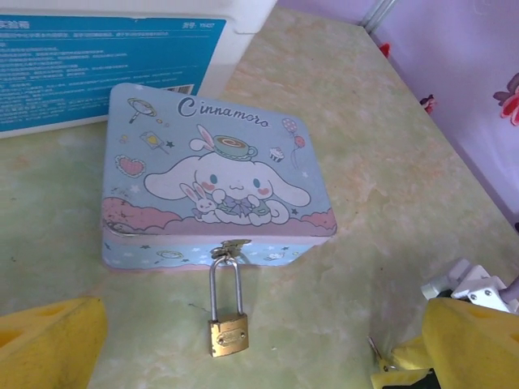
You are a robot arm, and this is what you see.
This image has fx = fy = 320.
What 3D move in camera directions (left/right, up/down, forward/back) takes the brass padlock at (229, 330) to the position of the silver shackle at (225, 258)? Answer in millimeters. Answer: left by 4 mm, up by 52 mm and forward by 8 mm
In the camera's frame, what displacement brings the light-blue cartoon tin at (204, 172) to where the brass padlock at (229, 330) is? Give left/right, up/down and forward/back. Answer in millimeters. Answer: right by 18 mm, down by 117 mm and forward by 4 mm
